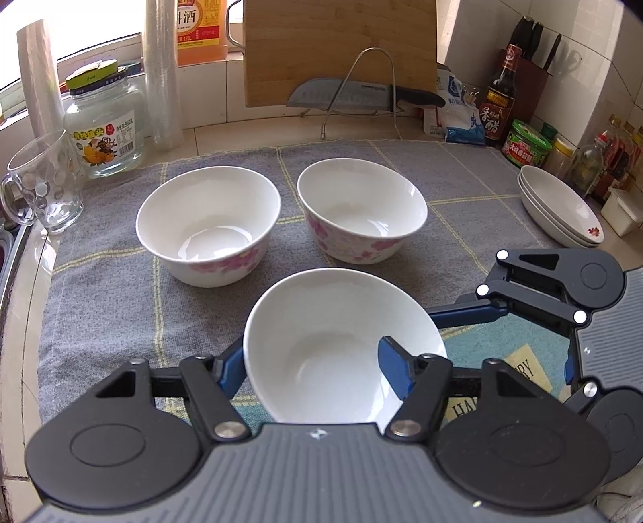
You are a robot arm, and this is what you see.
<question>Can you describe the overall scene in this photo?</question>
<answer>A black and grey gripper with blue tips reaches over a tiled kitchen counter covered by a grey cloth with yellow lines. Three white bowls sit on the cloth, two of them with pink patterns visible on the outside. Around them are a glass mug, a jar, a cleaver, a cutting board, bottles and stacked dishes.</answer>
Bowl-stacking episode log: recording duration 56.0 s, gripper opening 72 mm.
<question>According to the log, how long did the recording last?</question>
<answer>56.0 s</answer>
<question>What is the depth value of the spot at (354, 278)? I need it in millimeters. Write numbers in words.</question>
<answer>one hundred seventy-eight millimetres</answer>
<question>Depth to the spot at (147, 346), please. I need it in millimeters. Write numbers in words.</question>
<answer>one hundred seventy-five millimetres</answer>
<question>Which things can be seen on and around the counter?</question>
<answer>There are white bowls, a grey cloth, a glass mug, a glass jar, a cleaver, a wooden board, bottles, a green tin and stacked dishes.</answer>
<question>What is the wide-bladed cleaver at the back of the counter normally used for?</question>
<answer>Chopping food</answer>
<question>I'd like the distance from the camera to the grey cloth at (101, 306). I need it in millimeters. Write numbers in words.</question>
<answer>one hundred ninety-five millimetres</answer>
